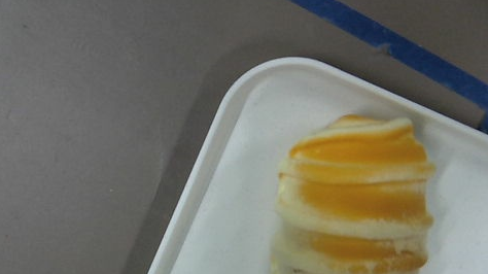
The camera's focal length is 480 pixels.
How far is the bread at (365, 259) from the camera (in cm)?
19.8
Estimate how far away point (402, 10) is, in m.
0.213
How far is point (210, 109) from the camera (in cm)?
22.5
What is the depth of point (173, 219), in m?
0.223
